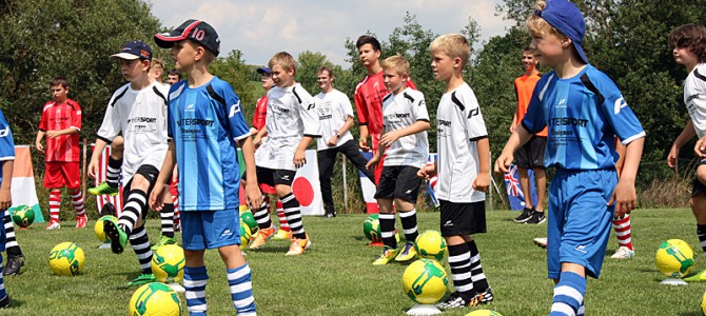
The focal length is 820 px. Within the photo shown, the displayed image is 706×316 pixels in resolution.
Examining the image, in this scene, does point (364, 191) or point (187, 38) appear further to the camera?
point (364, 191)

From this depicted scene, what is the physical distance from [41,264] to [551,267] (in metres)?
6.61

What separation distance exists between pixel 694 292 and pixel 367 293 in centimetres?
276

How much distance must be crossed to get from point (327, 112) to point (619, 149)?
33.0 ft

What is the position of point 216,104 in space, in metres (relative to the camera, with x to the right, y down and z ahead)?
(-0.91, -0.35, 5.48)

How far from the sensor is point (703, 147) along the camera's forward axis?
6723 mm

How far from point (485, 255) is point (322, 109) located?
6.60m

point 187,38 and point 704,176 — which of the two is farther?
point 704,176

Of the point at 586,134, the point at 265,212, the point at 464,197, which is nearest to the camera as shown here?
the point at 586,134

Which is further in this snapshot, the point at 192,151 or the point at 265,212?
the point at 265,212

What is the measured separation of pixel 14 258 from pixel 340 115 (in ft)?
25.2

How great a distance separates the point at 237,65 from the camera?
57.1 metres

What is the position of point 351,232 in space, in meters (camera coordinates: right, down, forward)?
(-0.03, 1.21, 13.39)

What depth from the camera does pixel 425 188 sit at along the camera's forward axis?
21.4 metres

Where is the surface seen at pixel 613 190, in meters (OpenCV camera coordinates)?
(1.44, 0.18, 4.54)

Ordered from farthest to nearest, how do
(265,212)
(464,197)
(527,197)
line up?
(527,197), (265,212), (464,197)

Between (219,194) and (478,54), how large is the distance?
33933 millimetres

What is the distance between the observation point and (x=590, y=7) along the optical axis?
117ft

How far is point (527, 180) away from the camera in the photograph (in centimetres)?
1345

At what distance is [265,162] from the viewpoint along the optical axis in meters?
10.5

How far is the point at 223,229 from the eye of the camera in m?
5.42

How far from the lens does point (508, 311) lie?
610 centimetres

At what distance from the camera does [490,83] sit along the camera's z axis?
3519 centimetres
